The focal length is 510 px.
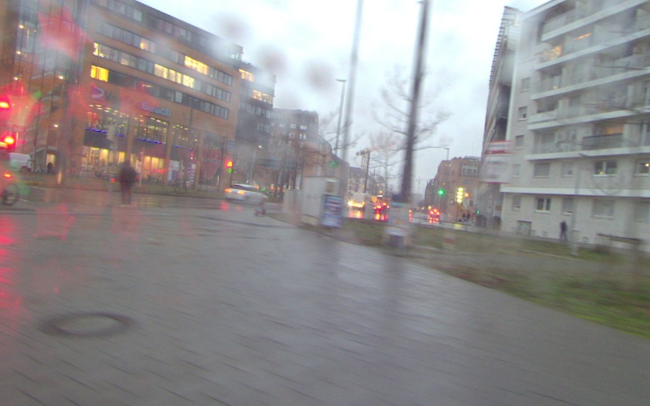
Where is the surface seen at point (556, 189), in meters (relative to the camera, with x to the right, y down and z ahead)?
(20.34, -1.11, 42.73)

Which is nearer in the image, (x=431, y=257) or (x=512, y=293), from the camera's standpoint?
(x=512, y=293)

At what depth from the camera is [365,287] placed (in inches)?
298

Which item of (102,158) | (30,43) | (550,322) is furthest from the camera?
(102,158)

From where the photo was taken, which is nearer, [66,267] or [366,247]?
[66,267]

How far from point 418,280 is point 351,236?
855cm

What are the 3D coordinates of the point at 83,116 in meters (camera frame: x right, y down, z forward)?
(-33.93, -11.84, 75.19)

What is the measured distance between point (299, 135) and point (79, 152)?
2320 inches

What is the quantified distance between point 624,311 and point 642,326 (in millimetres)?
974

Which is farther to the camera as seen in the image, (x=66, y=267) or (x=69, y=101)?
(x=69, y=101)

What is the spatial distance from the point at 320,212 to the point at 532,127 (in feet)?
113

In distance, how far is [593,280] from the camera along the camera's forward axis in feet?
37.6

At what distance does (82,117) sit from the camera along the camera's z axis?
7511 cm

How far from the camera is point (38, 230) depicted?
35.6ft

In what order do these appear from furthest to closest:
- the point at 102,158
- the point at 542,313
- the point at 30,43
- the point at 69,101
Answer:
the point at 102,158, the point at 69,101, the point at 30,43, the point at 542,313

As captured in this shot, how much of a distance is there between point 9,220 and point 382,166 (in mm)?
25491

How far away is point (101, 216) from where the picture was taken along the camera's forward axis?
1542cm

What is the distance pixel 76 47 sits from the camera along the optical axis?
30.7 metres

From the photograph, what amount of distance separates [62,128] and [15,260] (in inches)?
1030

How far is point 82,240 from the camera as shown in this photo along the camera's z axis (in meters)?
9.71

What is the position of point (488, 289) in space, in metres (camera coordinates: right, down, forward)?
(2.84, 1.43, 8.49)

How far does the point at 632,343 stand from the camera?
564cm

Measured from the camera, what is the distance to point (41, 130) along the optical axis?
4754 centimetres
